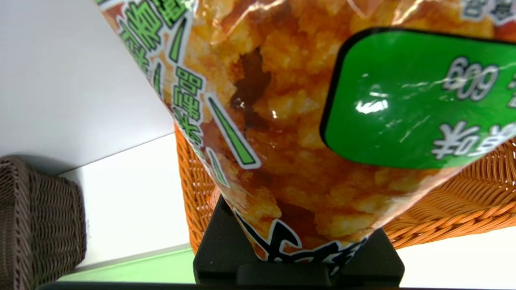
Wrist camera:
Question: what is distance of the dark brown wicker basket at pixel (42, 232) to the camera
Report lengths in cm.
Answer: approx. 33.2 cm

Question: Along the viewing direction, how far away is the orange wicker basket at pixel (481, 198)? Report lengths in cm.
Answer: approx. 20.8 cm

